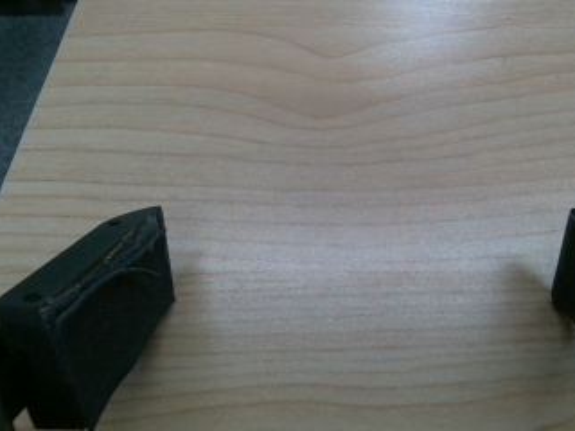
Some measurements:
The distance between the lens and the spot at pixel 527,137 is 103 millimetres.
Measured in 3D, the distance from the spot at pixel 108,151 to the spot at pixel 469,27 is 119 millimetres.
The z-distance from the camera to the spot at pixel 108,29 is 135 millimetres.
